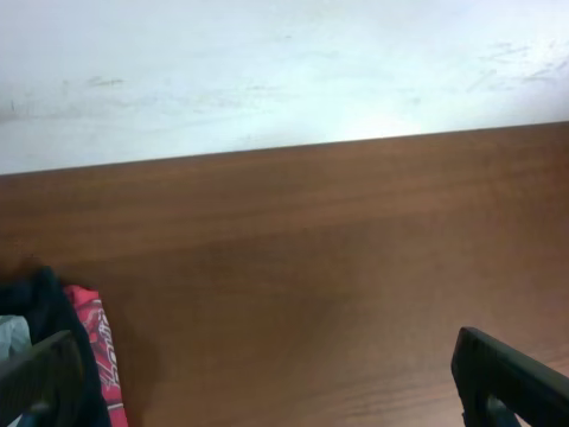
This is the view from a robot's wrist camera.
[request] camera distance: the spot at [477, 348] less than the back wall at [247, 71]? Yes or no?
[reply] yes
